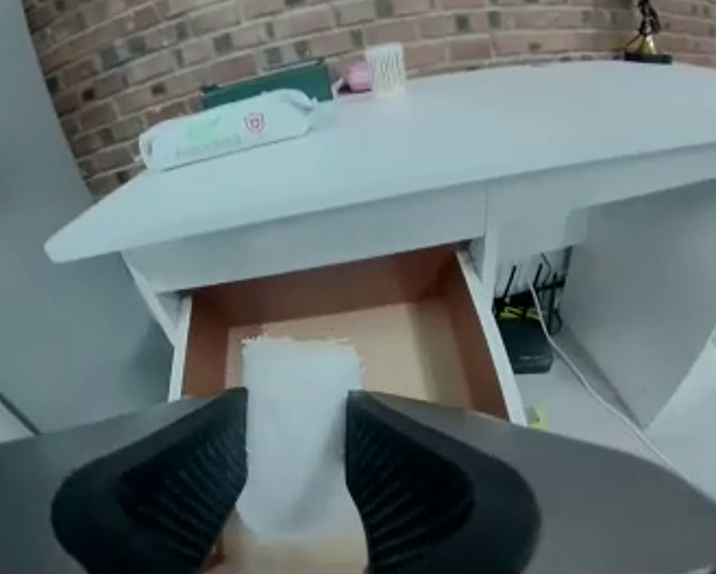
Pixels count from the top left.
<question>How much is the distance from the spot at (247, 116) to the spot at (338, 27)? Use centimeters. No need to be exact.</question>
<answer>Approximately 52 centimeters.</answer>
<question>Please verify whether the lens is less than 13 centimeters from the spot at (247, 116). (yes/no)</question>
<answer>No</answer>
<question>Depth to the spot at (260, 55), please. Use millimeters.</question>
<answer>597 millimeters or so.</answer>
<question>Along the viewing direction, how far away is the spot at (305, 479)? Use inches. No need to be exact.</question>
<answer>Looks like 5 inches.</answer>
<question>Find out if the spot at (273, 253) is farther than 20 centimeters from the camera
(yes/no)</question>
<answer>Yes</answer>
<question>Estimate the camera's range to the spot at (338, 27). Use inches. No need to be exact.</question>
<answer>23 inches.</answer>
